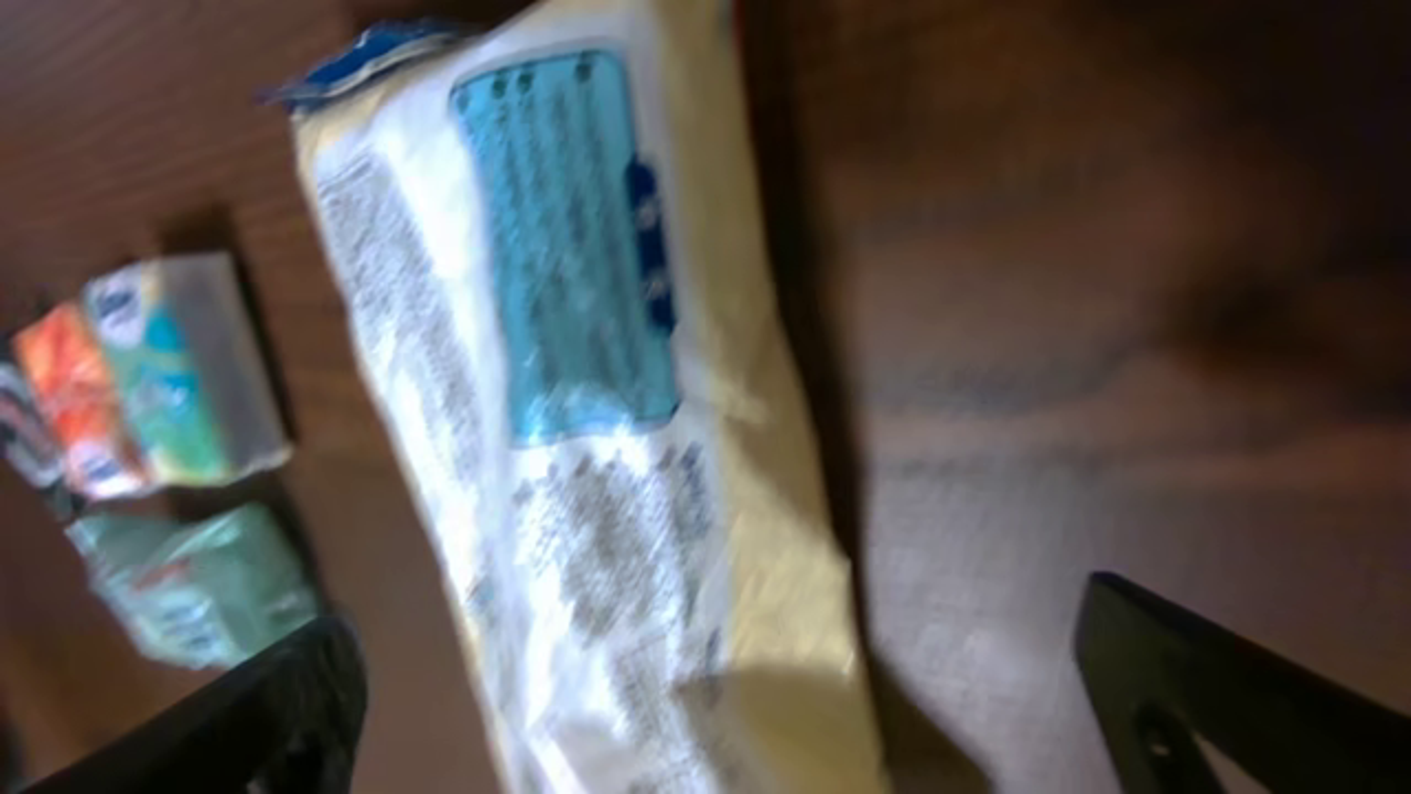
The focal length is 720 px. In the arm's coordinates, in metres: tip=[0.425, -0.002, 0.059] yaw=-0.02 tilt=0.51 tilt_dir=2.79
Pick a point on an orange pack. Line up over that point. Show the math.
Orange pack: at (56, 349)
Spot straight below the gripper: (851, 479)
Error right in the image ≈ -0.292 m
Error up in the image ≈ 0.004 m
Image right, in the arm's axes = (cos(yaw), sin(yaw)) = (cos(-0.02), sin(-0.02)) = (1.000, -0.020)
Image up, in the arm's axes = (-sin(yaw), cos(yaw)) = (0.020, 1.000)
Move = error right * image right + error up * image up = -0.292 * (1.000, -0.020) + 0.004 * (0.020, 1.000) = (-0.292, 0.010) m
Target = tip + move = (0.425, -0.002) + (-0.292, 0.010) = (0.133, 0.008) m
Distance to move = sqrt((-0.292)^2 + 0.010^2) = 0.292 m
Lined up to begin with (within 0.02 m)? 0.292 >= 0.02, so no
